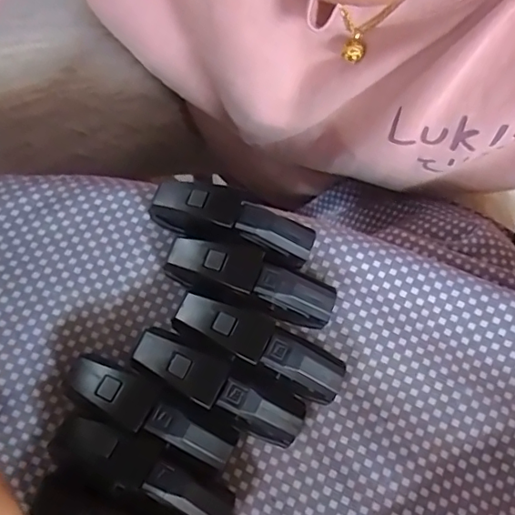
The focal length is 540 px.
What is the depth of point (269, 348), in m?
0.21
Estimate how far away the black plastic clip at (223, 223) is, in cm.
23.3
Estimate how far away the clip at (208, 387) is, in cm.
21.5
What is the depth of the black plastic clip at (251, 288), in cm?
22.5
